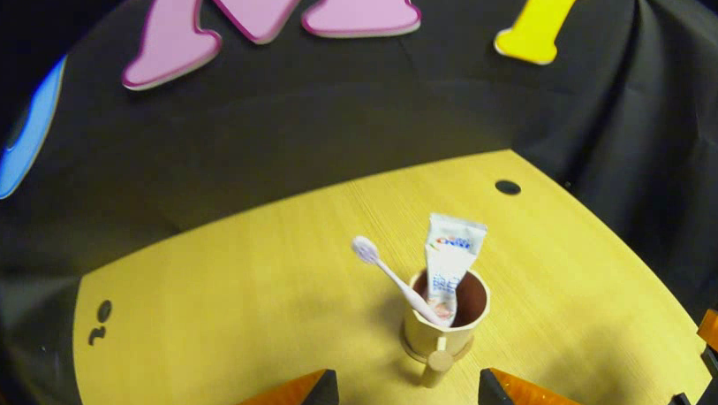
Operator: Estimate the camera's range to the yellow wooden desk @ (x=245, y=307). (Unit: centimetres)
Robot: Around 34.0 centimetres
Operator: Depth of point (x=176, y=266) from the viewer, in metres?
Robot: Around 0.409 metres
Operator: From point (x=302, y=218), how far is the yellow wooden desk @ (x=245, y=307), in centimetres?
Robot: Around 19.2 centimetres
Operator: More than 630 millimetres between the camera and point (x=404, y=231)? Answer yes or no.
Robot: No
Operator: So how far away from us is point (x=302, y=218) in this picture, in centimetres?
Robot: Around 47.2 centimetres
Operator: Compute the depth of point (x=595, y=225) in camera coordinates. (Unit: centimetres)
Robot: Around 41.3 centimetres
